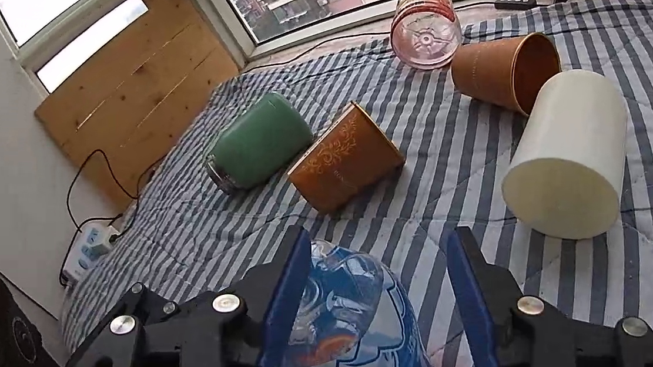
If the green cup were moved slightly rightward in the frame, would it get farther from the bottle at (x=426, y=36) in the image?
No.
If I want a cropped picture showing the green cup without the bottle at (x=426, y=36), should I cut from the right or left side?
Right.
